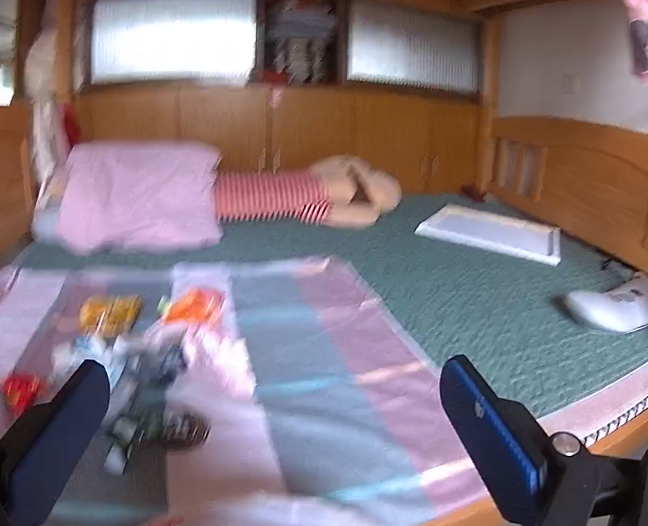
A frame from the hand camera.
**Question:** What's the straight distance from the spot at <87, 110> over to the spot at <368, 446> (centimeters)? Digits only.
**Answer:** 162.7

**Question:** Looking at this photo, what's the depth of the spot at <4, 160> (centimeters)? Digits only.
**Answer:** 85.7

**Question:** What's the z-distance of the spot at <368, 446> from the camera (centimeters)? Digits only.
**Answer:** 46.6

